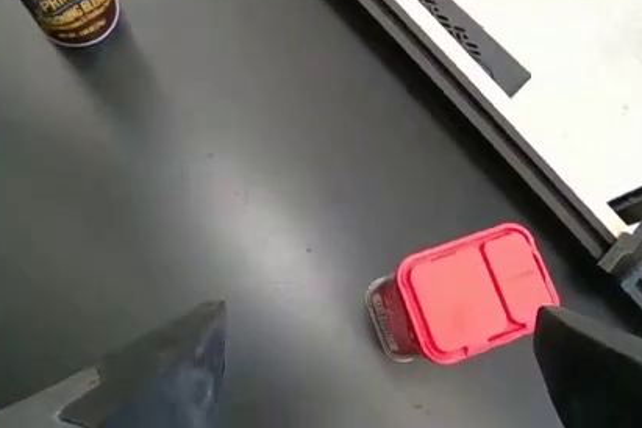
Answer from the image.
1. From the tips of the fingers, how far is it to the red-capped spice jar in cm? Roughly is fine. Leave out the unit.
11
